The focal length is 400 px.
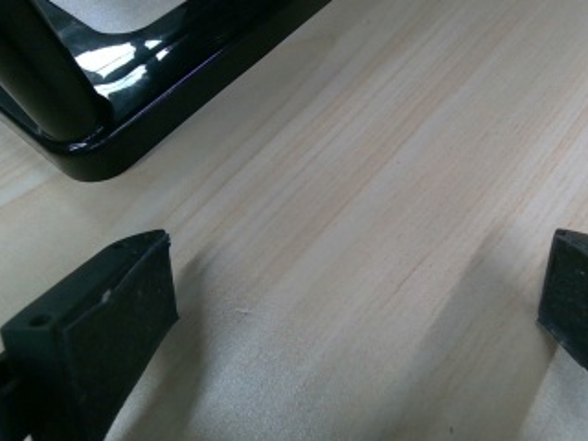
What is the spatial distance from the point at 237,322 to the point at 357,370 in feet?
0.100

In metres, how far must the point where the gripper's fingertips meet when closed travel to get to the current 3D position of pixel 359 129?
0.037

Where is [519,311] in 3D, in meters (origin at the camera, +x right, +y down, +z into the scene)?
(0.056, 0.023, 0.095)

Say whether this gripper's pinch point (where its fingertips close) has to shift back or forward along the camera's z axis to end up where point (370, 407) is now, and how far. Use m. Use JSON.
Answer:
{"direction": "back", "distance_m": 0.025}

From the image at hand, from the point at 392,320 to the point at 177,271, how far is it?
0.056 metres

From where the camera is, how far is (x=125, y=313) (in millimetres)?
69

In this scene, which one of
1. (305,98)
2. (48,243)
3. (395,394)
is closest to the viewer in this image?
(395,394)

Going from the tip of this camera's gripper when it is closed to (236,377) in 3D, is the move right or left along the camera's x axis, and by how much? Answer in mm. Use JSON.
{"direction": "left", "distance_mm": 30}

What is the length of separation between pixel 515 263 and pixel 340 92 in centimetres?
7.4

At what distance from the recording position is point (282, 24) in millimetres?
138

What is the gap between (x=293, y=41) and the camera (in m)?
0.142

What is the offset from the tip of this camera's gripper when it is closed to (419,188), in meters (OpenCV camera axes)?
(0.020, -0.017, 0.000)

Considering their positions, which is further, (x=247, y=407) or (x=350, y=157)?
(x=350, y=157)

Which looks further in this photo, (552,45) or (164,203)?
(552,45)

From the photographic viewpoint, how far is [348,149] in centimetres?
12.0

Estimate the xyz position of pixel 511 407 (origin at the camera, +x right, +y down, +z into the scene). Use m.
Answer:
(0.049, 0.042, 0.086)

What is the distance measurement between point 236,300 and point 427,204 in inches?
2.28

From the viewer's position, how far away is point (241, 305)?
10.0cm

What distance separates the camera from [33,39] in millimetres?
88

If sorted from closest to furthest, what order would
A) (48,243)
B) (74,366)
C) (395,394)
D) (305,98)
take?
(74,366)
(395,394)
(48,243)
(305,98)

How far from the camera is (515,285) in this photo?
9.8 cm

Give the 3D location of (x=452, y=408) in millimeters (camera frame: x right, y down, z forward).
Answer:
(36, 42, 87)

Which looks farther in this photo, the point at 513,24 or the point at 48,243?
the point at 513,24

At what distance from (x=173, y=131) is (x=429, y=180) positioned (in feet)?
0.258

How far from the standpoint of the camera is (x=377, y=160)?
117 mm

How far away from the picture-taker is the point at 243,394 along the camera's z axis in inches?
3.55
